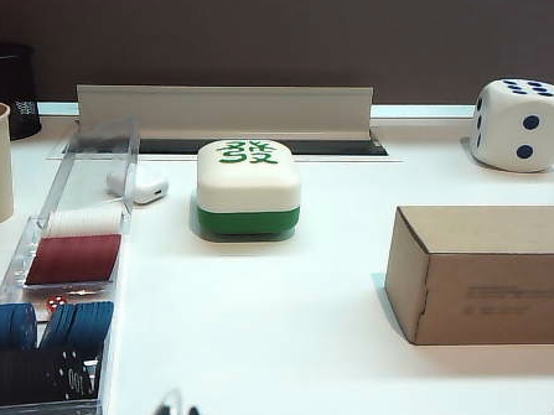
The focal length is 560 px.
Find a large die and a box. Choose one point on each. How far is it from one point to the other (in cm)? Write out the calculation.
Large die: pixel (522, 125), depth ≈ 58.5 cm
Box: pixel (475, 274), depth ≈ 33.8 cm
Offset across the image ≈ 19.8 cm
Depth offset = 58.5 − 33.8 = 24.7 cm
Distance = √(offset across the image² + depth offset²) = √(19.8² + 24.7²) = 31.7 cm
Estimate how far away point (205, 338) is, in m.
0.363
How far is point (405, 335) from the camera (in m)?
0.364
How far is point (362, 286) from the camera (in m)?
0.416
